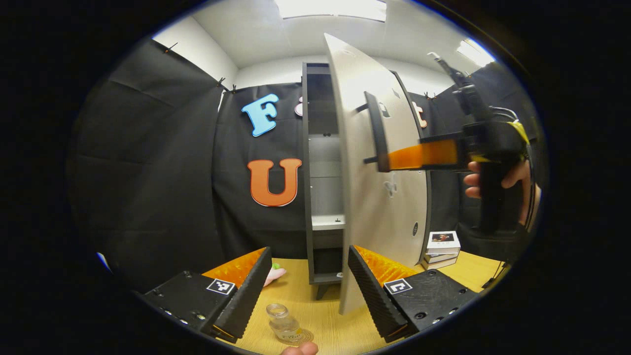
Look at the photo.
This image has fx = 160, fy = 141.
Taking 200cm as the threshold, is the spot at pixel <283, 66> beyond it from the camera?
no
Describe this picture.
A fisheye view from a gripper shows a tall, narrow cabinet with its pale door open, a second hand-held gripper near the door's handle, and large colourful letters on a black backdrop.
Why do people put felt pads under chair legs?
Felt pads help keep chair legs from scratching the floor and make them quieter to move.
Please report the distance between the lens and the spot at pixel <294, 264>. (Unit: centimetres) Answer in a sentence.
Looking through the camera, the spot at pixel <294, 264> is about 70.1cm away.
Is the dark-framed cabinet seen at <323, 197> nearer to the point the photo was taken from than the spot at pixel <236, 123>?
yes
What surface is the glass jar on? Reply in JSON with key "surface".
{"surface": "light wooden tabletop"}
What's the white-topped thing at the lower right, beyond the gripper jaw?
It is a small stack of books.
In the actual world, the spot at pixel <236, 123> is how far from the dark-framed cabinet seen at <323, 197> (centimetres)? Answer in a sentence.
The straight-line distance between the spot at pixel <236, 123> and the dark-framed cabinet seen at <323, 197> is 74.5cm.
